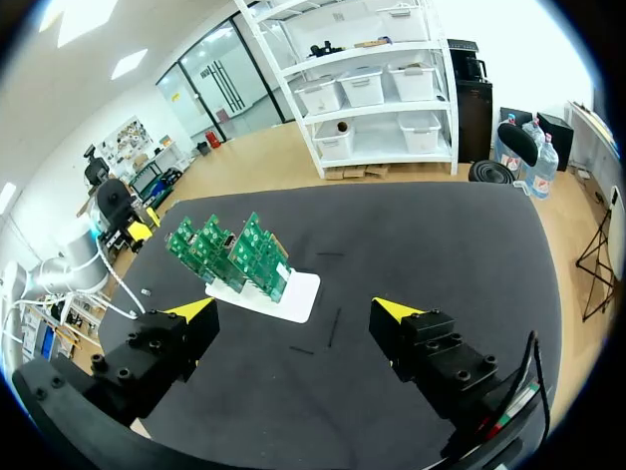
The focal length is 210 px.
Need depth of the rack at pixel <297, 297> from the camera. ~31.1 centimetres.
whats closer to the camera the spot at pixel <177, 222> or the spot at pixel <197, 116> The spot at pixel <177, 222>.
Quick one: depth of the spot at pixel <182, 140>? ~395.1 centimetres.
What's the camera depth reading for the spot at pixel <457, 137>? ~109.3 centimetres.
